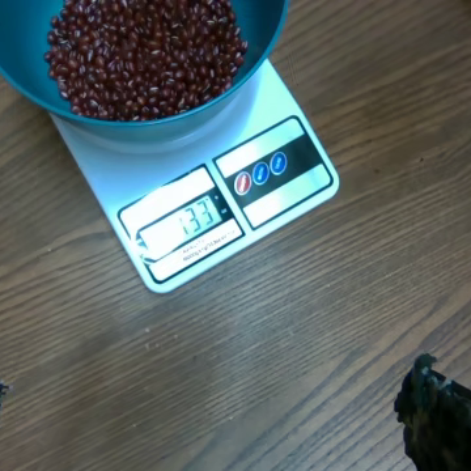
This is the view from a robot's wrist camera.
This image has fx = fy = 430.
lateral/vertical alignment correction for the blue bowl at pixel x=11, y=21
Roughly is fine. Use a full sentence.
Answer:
The planar move that aligns the end effector with the blue bowl is 0.11m to the left and 0.08m up.
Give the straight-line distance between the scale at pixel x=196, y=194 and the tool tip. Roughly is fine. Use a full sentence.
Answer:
Right now, the scale is 0.20m from the gripper tips.
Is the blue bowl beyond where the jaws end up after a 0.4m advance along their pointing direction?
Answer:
no
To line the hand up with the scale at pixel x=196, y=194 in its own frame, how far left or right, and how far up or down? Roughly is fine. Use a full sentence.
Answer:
The alignment correction needed for the scale at pixel x=196, y=194 in gripper coordinates is 0.01m to the left and 0.03m down.
